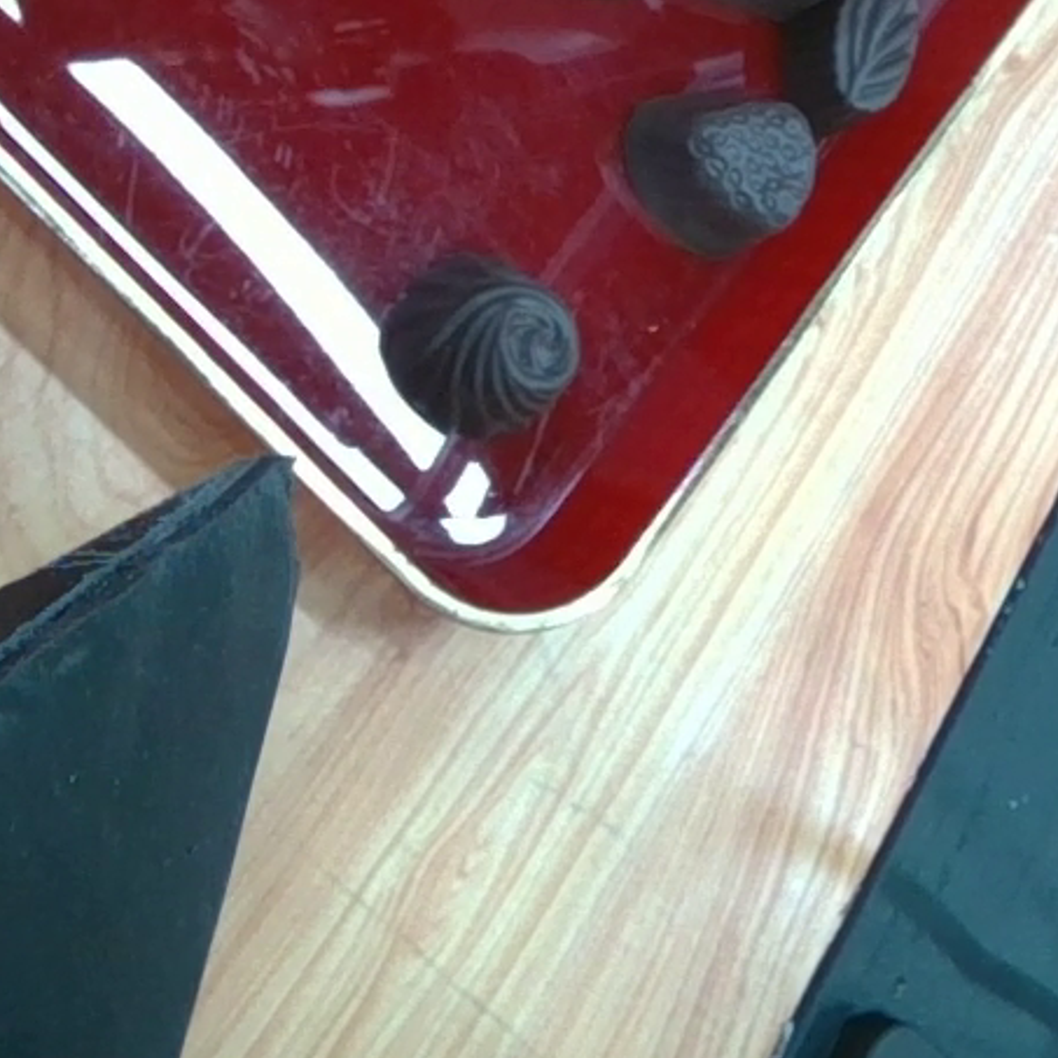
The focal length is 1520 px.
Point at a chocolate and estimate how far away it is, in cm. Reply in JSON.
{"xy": [475, 339], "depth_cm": 23.2}
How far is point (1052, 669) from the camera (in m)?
0.34
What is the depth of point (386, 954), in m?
0.23
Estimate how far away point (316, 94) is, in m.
0.23
